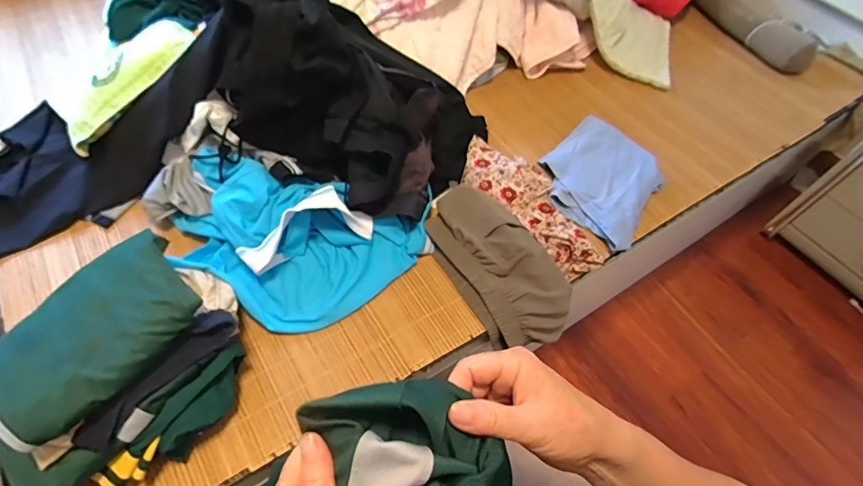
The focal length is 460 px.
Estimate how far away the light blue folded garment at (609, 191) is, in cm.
95.0
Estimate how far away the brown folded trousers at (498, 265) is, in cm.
81.2
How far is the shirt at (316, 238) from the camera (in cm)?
78.7
